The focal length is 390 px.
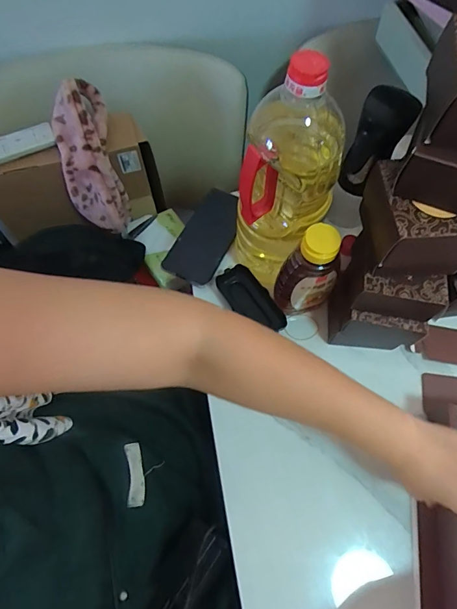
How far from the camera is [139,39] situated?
2.150ft

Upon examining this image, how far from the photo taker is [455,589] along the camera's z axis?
36.5 cm

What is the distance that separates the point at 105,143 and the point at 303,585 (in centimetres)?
64.2

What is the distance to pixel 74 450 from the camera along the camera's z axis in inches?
17.23

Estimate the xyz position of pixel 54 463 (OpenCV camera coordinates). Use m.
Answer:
(-0.185, 0.169, 0.410)

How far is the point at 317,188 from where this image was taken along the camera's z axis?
1.352 feet

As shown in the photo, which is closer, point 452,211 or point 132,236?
point 452,211

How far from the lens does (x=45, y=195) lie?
24.85 inches

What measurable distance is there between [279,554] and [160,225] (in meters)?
0.530

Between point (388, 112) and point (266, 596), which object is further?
point (266, 596)

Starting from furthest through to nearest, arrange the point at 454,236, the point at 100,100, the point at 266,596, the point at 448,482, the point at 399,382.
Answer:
the point at 100,100 → the point at 399,382 → the point at 266,596 → the point at 448,482 → the point at 454,236

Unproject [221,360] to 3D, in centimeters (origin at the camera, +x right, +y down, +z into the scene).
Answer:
(-0.6, 4.6, 32.2)

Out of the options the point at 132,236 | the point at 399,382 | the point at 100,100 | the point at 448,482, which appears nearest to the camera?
the point at 448,482

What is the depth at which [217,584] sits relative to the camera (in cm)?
44.5

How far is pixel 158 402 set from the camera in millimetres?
538

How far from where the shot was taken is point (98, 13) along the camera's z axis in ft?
1.773

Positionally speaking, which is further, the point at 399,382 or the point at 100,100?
the point at 100,100

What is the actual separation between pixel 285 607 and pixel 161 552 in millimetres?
147

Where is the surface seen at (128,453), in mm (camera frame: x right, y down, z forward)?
(-116, 174, 451)

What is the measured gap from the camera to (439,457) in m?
0.358

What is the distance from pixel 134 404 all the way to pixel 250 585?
25.5cm

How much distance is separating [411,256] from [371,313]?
0.106m

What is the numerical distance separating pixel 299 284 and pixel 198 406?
0.235m
